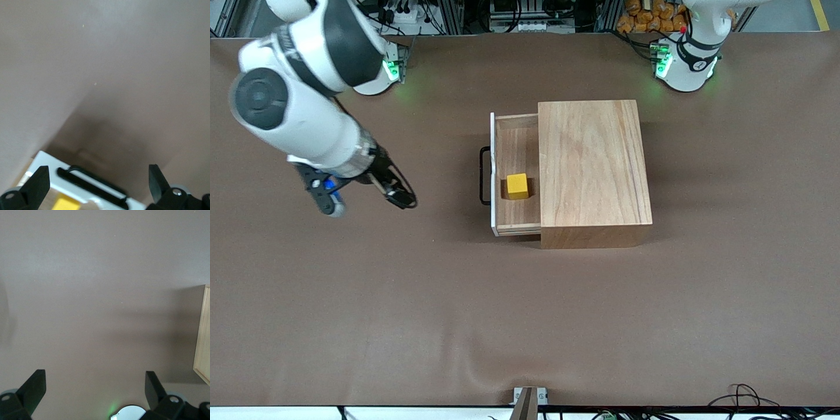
Input: You're trying to reach the black handle seen at (93, 186). Move left or right? Reply in plain English.
Output: To reach the black handle seen at (93, 186), the hand has to go left.
Input: Compute the distance along the gripper's forward axis from the finger tips to the black handle seen at (93, 186). Reply in plain English.
Output: Along the tool axis, the black handle seen at (93, 186) sits beyond the tool tip by 0.212 m.
